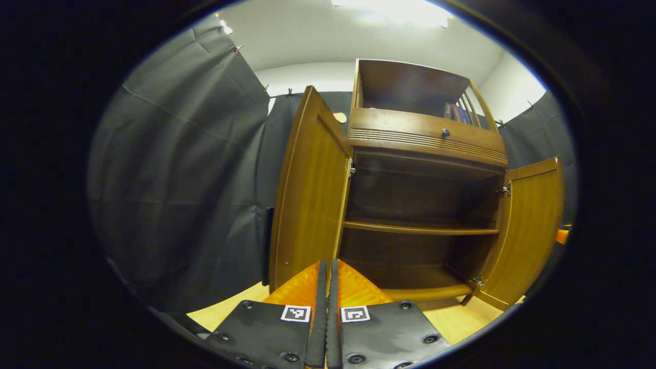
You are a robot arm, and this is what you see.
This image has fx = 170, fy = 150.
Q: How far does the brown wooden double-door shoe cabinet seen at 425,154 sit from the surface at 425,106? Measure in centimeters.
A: Roughly 65.9 cm in a straight line.
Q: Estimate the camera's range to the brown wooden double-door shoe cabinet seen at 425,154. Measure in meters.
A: Estimated at 0.411 m.
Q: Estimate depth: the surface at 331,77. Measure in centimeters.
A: Estimated at 166.0 cm.
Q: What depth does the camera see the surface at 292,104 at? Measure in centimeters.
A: About 114.3 cm from the camera.
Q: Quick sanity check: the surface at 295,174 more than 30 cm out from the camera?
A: No.
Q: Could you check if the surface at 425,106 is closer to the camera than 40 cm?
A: No.
